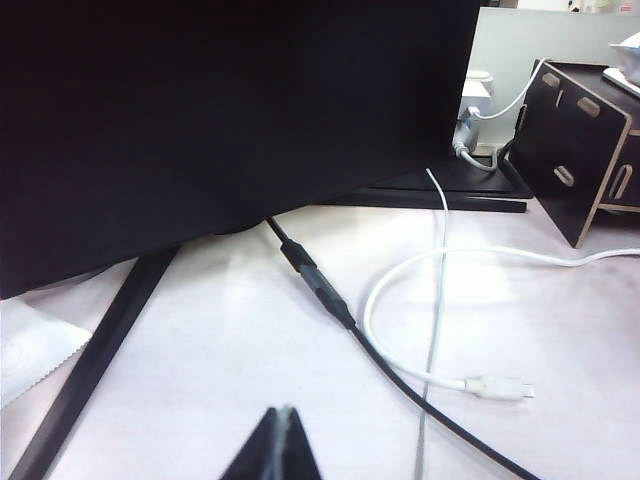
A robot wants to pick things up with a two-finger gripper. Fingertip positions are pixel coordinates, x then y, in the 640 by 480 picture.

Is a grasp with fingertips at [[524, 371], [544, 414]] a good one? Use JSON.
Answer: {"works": false, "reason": "slips"}

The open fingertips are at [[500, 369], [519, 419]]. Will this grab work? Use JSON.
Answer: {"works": true}

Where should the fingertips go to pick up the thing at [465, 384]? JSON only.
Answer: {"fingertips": [[484, 369], [499, 417]]}

